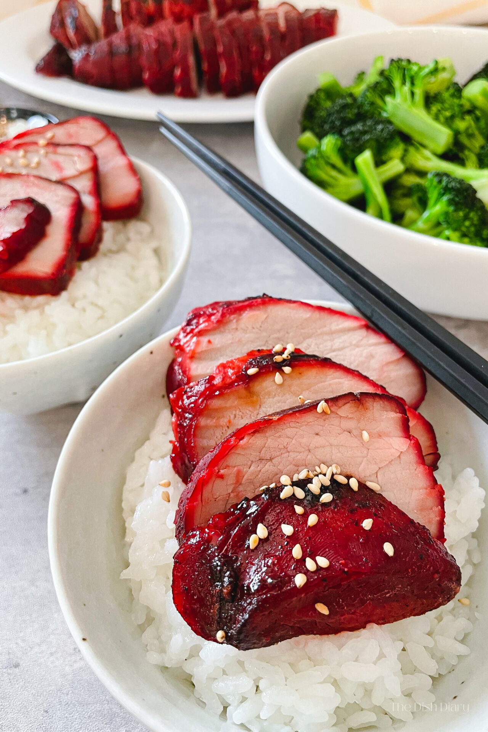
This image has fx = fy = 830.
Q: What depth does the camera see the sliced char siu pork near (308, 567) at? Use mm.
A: 199
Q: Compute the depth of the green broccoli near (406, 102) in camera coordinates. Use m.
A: 0.349
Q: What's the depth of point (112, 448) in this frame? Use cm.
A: 25.3
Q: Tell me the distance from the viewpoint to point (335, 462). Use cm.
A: 22.3
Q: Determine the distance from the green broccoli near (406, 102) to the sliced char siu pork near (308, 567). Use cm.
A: 22.5
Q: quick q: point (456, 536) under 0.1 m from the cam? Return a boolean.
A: False
